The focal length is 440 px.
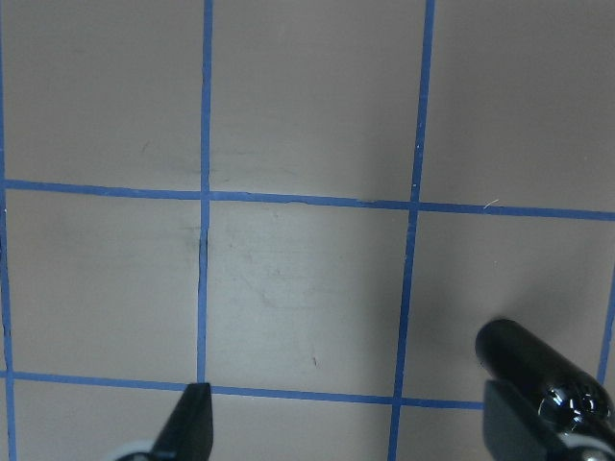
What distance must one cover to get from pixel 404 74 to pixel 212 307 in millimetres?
345

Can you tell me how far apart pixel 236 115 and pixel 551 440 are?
0.451 m

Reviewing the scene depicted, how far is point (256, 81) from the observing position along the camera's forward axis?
492mm

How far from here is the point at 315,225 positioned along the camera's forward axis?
0.513 meters

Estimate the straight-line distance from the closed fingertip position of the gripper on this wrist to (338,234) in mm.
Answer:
357

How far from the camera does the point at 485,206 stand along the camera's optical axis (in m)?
0.504

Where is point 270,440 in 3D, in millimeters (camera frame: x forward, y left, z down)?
(551, 51, 262)

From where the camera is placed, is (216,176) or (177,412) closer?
(177,412)

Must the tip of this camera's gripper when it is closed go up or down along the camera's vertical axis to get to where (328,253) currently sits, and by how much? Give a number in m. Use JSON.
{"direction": "up", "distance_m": 0.031}

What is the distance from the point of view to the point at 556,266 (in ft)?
1.679

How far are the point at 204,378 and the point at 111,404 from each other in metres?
0.122

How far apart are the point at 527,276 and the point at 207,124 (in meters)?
0.406

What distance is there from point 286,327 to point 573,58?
439 millimetres

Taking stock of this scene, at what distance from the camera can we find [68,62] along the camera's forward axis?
1.625 ft

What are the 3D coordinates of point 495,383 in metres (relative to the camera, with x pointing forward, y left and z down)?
(0.140, -0.058, 0.049)

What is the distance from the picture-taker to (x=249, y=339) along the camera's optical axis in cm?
53.4

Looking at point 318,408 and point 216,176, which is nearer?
point 216,176

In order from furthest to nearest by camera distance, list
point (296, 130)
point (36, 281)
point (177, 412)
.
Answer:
point (36, 281) → point (296, 130) → point (177, 412)

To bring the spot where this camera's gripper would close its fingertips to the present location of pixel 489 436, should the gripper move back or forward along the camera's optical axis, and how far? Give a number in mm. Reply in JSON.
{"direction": "back", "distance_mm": 19}

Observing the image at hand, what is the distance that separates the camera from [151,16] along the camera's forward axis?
0.486m

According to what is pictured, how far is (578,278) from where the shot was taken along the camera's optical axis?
0.513 m

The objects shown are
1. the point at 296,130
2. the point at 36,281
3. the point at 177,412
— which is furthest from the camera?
the point at 36,281

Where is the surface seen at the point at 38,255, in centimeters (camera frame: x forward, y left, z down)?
(52.7, 32.4, 3.1)

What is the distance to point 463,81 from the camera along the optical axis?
486 mm

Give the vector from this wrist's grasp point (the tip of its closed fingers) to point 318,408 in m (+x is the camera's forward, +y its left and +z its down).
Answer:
(0.383, 0.004, 0.161)

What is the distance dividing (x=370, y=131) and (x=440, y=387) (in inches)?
12.45
